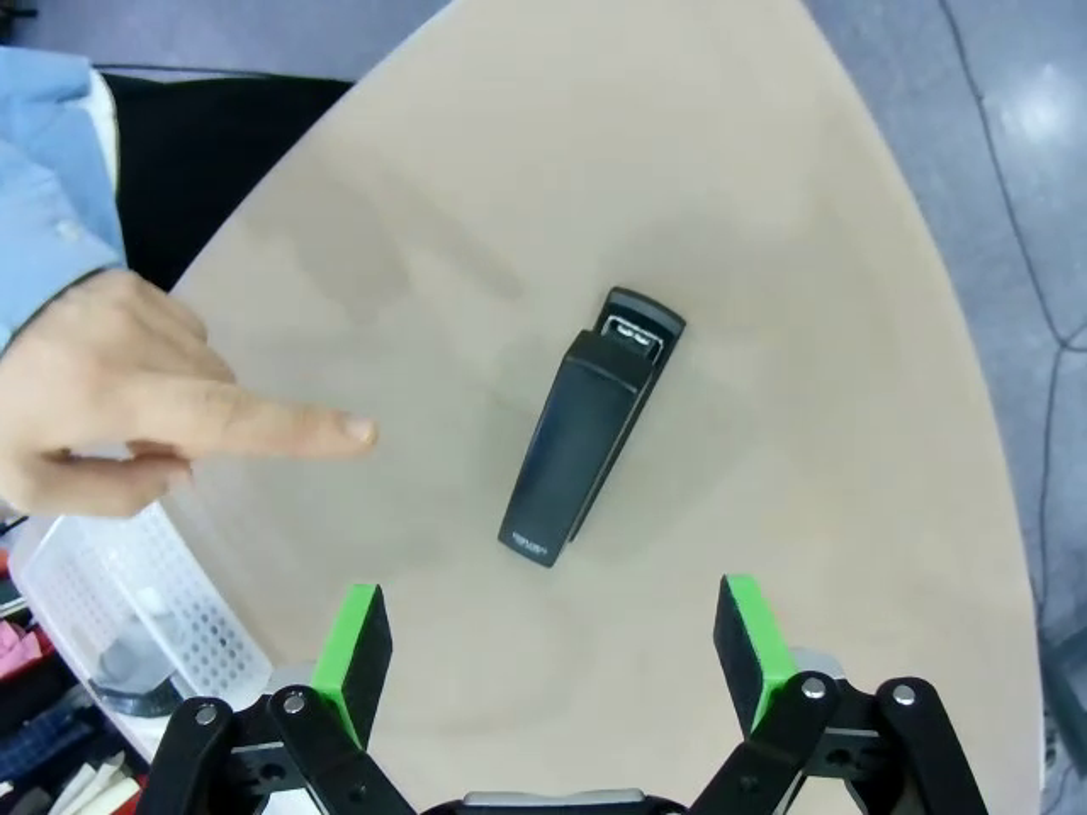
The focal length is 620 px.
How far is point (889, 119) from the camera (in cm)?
86.3
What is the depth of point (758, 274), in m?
0.219
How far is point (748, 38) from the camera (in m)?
0.186
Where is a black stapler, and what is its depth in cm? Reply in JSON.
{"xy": [613, 364], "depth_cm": 19.6}
